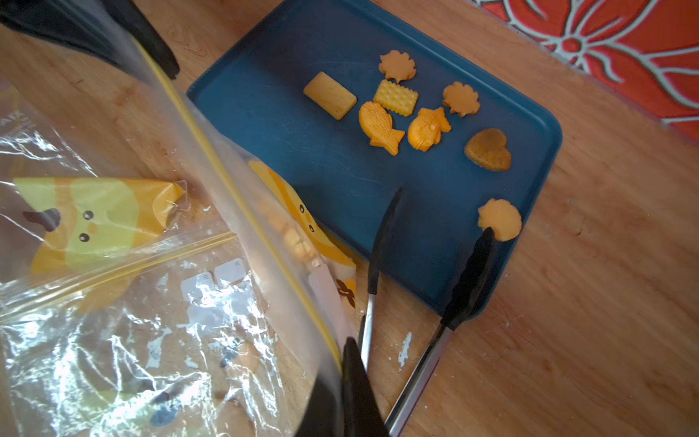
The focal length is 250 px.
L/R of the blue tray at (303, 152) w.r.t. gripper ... left
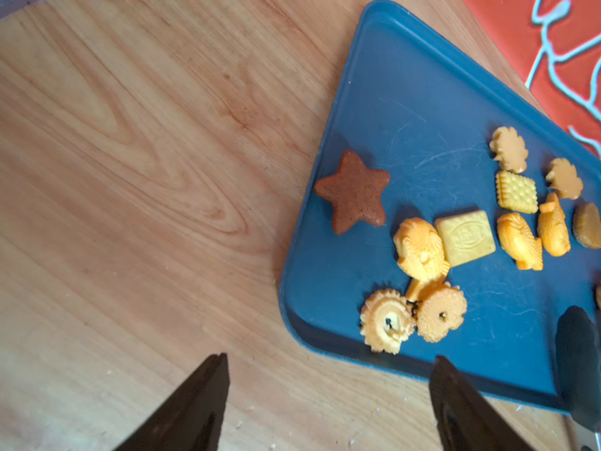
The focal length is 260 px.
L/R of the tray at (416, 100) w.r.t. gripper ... right
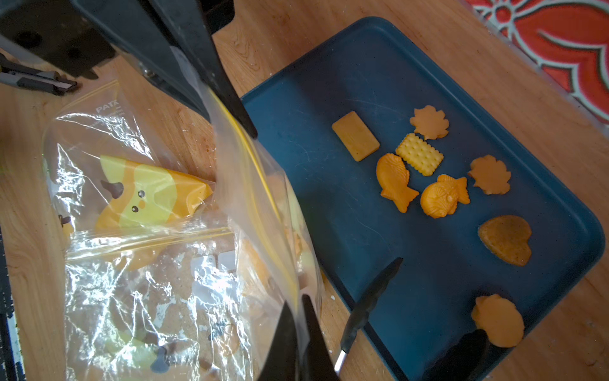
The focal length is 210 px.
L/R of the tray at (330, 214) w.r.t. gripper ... right
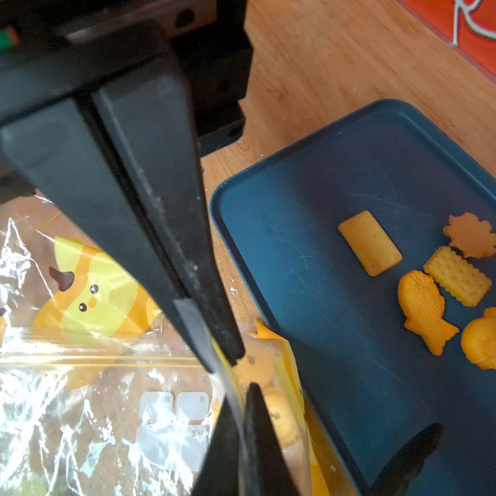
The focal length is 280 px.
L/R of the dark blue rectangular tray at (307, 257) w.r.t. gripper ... right
